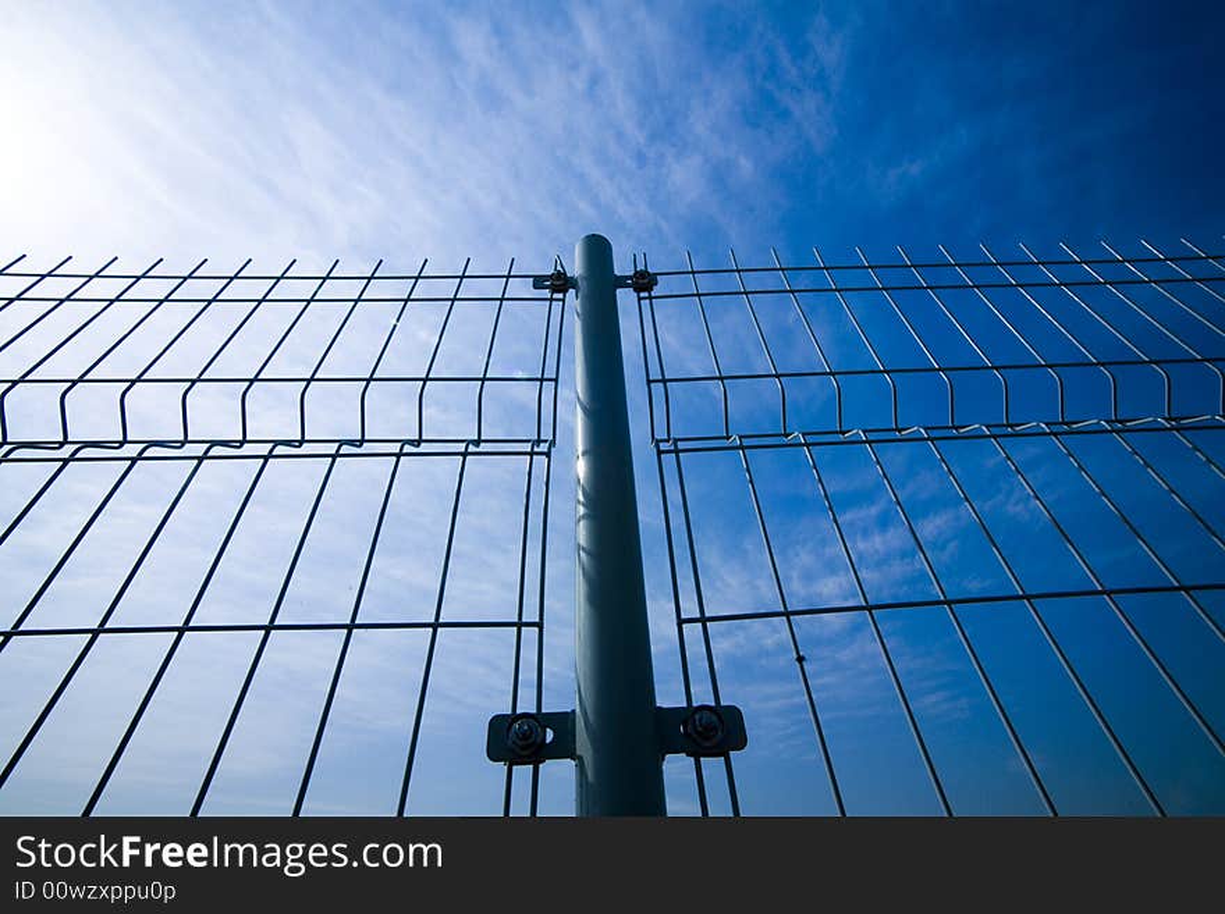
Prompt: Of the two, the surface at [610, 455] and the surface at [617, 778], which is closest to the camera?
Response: The surface at [617, 778].

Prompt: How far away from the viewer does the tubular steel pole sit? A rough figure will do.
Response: 0.46 metres.

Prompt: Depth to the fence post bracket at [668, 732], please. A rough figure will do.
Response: 0.42 metres.

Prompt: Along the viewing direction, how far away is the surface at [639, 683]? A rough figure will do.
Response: 0.42 metres.

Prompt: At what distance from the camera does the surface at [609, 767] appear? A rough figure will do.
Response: 0.40 metres.

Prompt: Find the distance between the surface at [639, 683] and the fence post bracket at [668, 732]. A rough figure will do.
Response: 0.03 metres.

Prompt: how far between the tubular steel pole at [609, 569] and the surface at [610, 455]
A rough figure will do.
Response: 0.10 metres.

